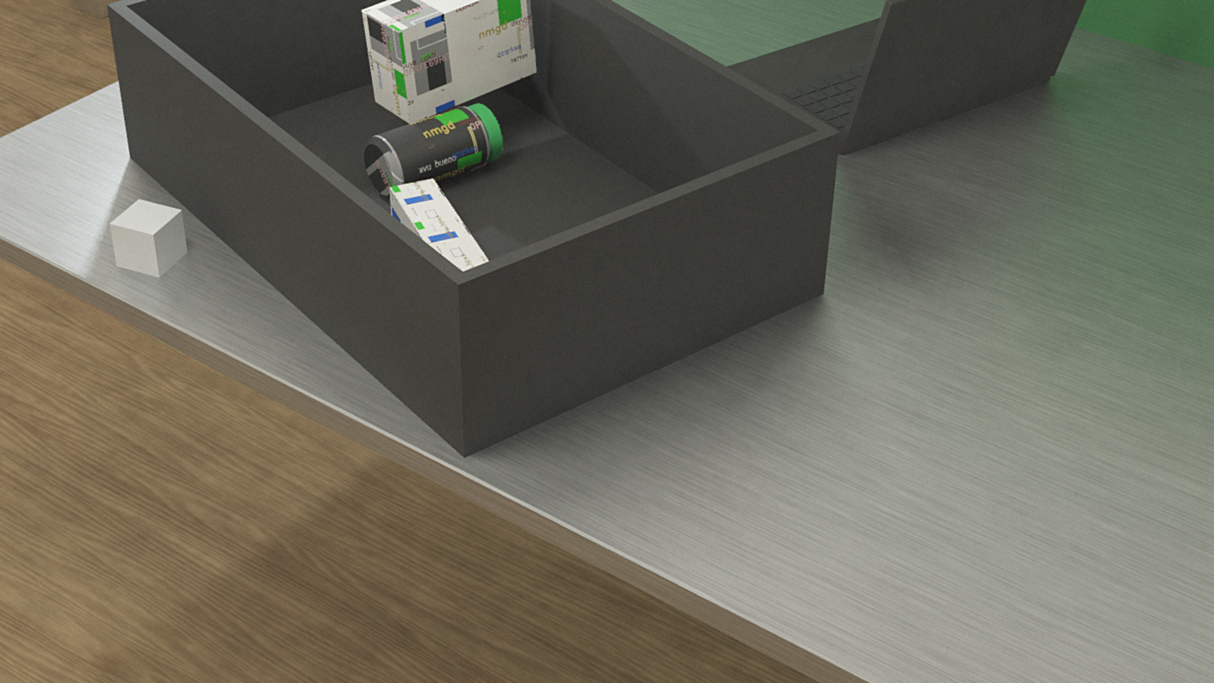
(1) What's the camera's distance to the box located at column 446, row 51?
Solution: Around 1.84 m.
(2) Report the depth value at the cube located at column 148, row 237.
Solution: 1.72 m, roughly.
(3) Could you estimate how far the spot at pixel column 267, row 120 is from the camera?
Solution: It's roughly 1.64 m from the lens.
